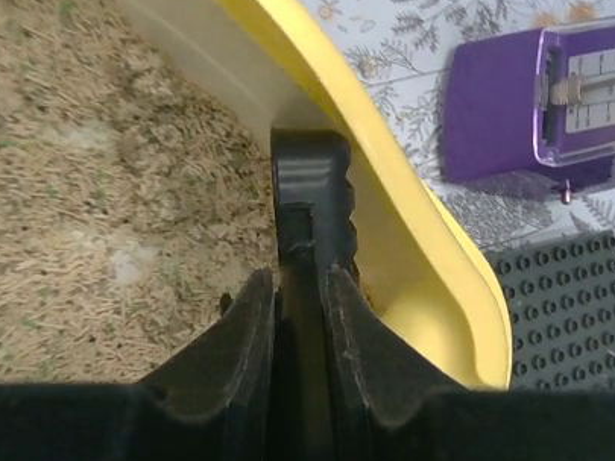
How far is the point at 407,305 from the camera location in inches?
10.11

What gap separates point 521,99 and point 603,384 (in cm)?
20.9

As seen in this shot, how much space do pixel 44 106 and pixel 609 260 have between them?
36.5cm

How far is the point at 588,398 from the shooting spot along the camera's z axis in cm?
3.4

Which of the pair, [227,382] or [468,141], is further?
[468,141]

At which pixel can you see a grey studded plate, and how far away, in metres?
(576,307), 0.396 metres

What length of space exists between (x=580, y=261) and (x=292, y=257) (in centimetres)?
29.6

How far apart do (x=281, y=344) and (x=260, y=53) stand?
0.16 meters

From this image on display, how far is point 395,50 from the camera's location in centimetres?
36.9

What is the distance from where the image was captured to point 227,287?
0.31 meters

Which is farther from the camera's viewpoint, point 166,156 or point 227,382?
point 166,156

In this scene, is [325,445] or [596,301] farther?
[596,301]

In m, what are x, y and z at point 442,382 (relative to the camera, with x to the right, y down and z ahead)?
(0.019, 0.021, 0.084)

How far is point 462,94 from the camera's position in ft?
1.19

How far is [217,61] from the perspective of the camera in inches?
10.80

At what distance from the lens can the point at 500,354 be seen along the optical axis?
0.27 metres

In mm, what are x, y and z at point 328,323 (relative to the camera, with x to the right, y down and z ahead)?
(4, 18, 114)

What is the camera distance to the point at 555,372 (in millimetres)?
387

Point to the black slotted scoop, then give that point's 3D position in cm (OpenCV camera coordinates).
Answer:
[313, 208], at (0.2, -0.7, 18.8)
